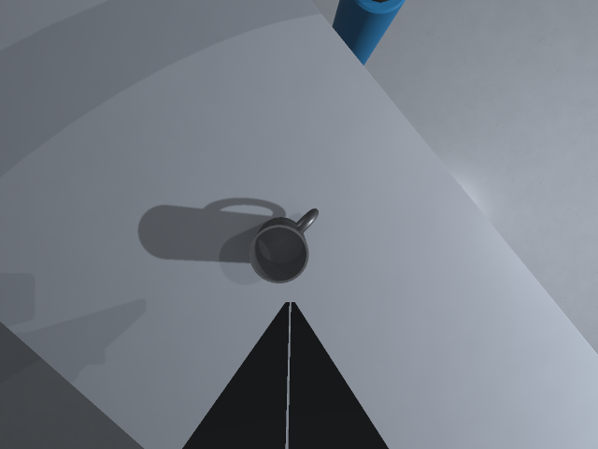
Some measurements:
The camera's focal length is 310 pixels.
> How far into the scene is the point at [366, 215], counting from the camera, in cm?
47.2
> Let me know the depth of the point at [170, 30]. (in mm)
428
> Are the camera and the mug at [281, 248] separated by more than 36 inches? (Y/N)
N.
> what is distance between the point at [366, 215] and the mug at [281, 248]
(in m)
0.141
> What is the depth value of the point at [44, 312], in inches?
18.6
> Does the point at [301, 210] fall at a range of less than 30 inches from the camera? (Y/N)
Y.
